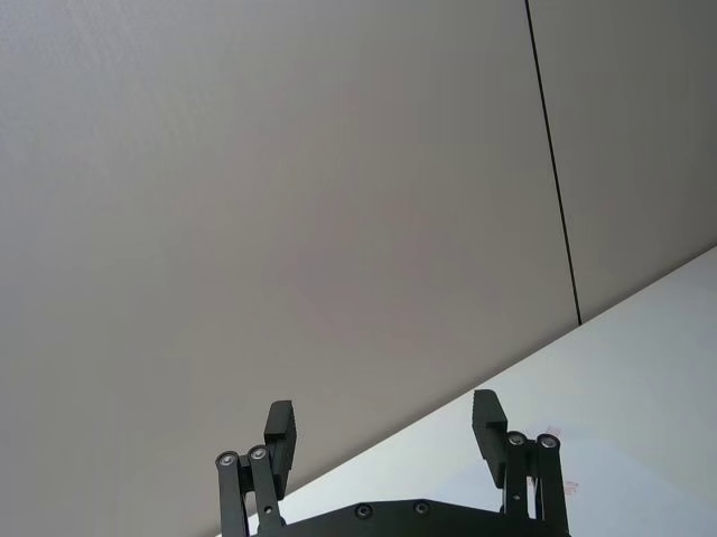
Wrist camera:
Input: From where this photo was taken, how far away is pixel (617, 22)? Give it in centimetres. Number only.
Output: 48.9
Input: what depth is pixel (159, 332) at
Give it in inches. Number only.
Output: 13.4
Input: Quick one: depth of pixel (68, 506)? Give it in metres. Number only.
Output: 0.328
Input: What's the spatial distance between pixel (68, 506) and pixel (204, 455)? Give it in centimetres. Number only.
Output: 9.9
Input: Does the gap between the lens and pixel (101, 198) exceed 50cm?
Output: no
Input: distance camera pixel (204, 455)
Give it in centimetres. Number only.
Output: 36.7
